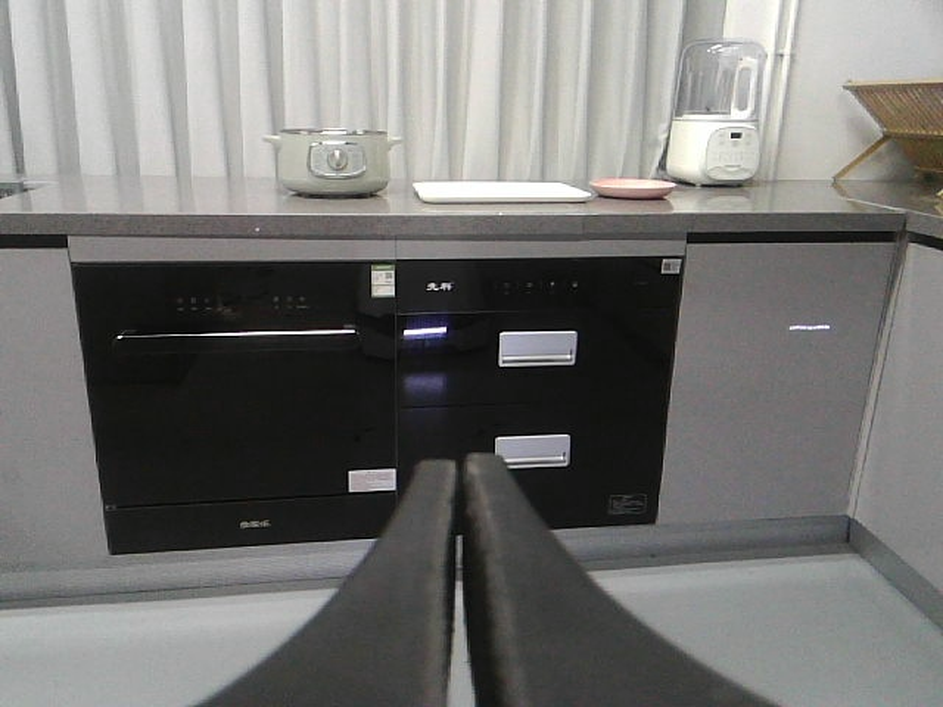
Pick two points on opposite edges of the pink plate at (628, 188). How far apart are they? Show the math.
Real size ≈ 16.9 cm
Edge pixels: (594, 188), (671, 188)
Apparent size = 671 - 594 = 77 px
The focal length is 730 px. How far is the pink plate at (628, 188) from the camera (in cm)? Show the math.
Depth = focal length × real size / apparent size = 730 × 16.9 / 77 = 160.2 cm
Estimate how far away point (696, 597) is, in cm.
159.0
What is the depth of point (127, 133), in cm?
191.3
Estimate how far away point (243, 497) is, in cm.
151.6
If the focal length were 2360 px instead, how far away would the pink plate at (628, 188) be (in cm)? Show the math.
Depth = focal length × real size / apparent size = 2360 × 16.9 / 77 = 518.0 cm
